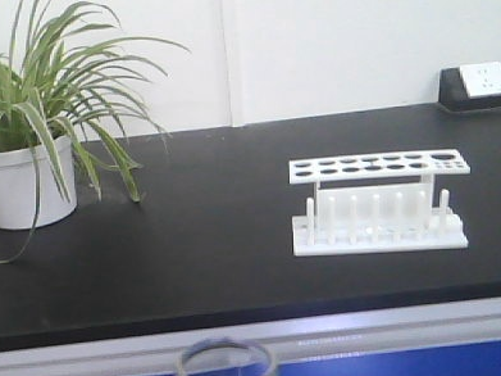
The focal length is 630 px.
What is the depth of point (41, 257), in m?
0.891
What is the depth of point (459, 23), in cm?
128.4
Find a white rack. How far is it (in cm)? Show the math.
Location: (392, 216)
Edges: (378, 155), (383, 251)
Size in pixels = sqrt((383 - 378)^2 + (251 - 155)^2) = 96 px
Physical size: about 12.7 cm
Depth = focal length * physical size / size in pixels = 630 * 12.7 / 96 = 83.3 cm
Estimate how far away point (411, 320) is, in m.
0.760
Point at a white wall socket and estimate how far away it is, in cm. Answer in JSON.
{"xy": [483, 78], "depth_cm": 129.3}
